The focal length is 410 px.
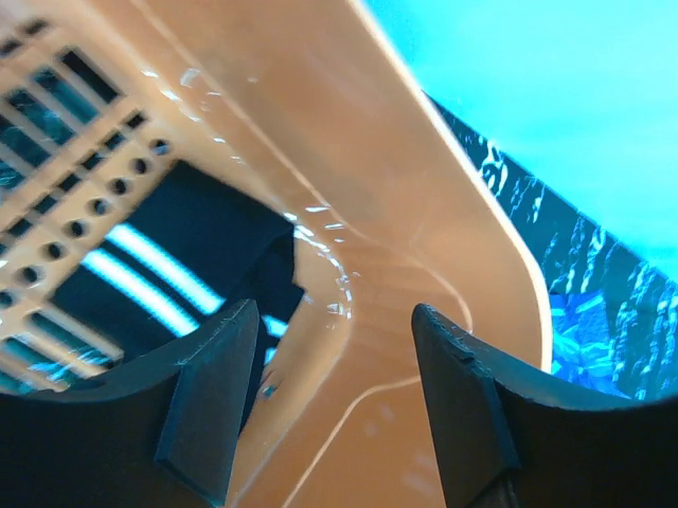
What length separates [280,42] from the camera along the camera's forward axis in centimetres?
16.0

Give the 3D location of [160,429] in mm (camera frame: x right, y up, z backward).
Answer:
(-33, -32, -76)

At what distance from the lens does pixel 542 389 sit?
2.76 inches

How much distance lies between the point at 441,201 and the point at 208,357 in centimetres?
12.3

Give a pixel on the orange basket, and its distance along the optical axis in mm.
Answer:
[424,212], 194 mm

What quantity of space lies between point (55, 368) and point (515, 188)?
415 mm

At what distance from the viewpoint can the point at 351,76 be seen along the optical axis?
15.2 cm

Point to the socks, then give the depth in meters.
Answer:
(159, 265), 0.234 meters

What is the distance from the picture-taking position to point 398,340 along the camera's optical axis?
0.880ft

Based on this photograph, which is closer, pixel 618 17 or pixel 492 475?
pixel 492 475

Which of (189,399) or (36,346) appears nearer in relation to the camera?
(189,399)

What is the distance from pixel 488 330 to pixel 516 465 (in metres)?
0.15

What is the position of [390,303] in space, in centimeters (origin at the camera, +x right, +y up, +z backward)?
(3.3, -3.0, -27.3)

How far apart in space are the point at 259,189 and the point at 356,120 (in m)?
0.11

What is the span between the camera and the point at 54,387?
0.721 ft

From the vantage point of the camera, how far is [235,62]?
0.19 m

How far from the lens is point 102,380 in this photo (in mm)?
78

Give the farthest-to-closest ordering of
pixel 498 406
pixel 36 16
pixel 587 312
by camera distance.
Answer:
pixel 587 312, pixel 36 16, pixel 498 406

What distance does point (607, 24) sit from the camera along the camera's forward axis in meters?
0.23
